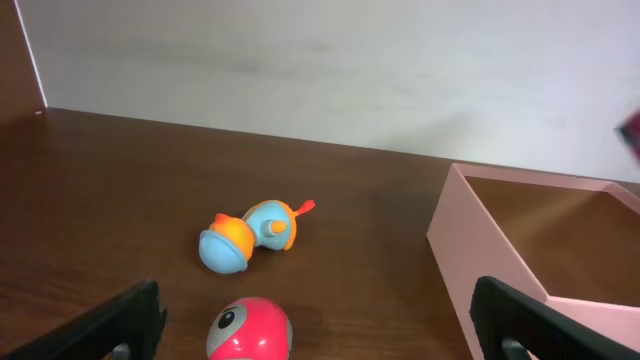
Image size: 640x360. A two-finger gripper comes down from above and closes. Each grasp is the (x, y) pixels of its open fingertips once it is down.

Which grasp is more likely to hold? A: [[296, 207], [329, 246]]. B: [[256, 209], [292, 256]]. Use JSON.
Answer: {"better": "B", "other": "off_balance"}

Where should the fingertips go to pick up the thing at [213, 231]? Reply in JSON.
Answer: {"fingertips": [[185, 251], [265, 260]]}

